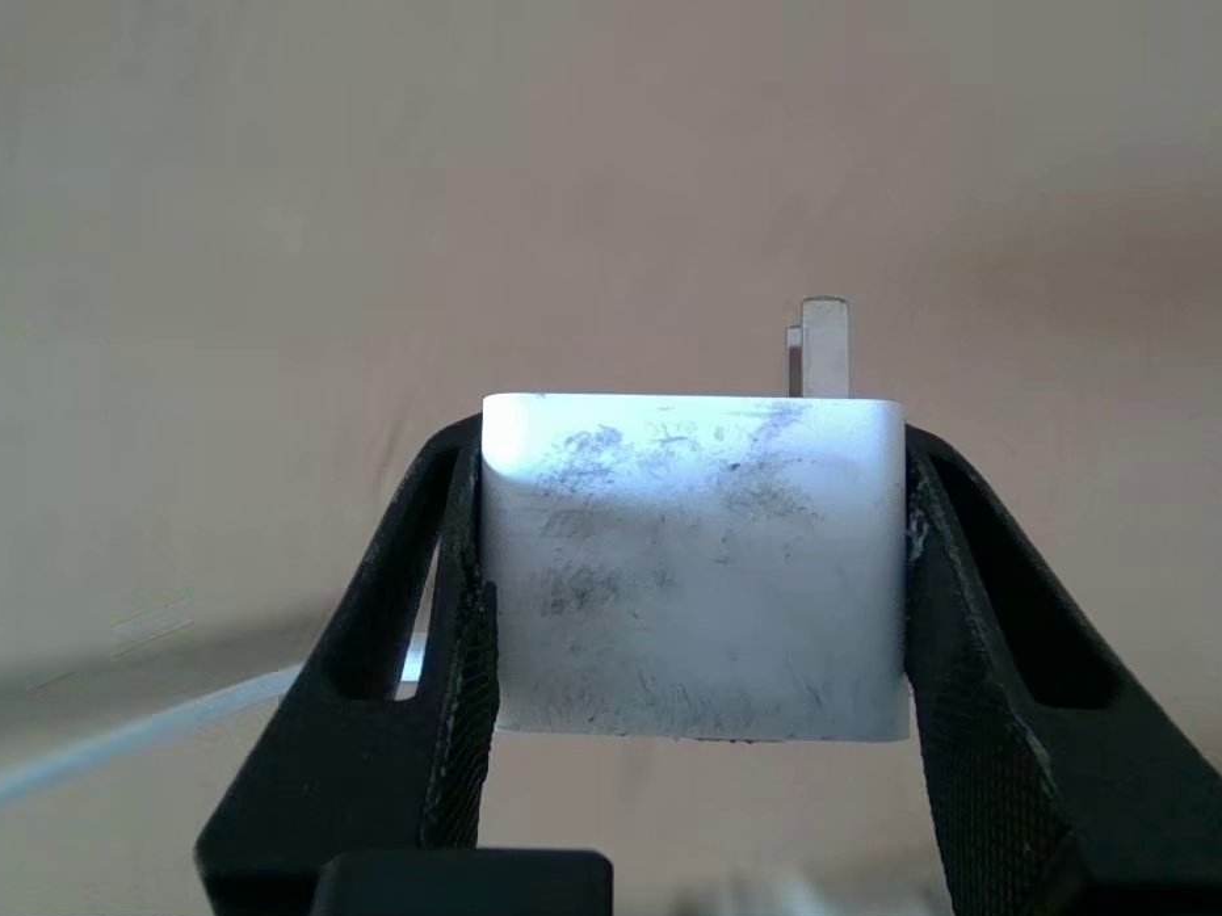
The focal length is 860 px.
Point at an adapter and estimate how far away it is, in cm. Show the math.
Position in the image: (693, 563)
Edge pixels: (483, 525), (904, 519)
Size in the image = √((904 − 483)² + (525 − 519)²) = 421 px
Physical size ≈ 5.6 cm
Distance = focal length × physical size ÷ size in the image = 860 × 5.6 ÷ 421 = 11.4 cm
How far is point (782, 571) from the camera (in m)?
0.112
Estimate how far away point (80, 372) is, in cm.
18.3
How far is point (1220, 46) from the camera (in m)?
0.281
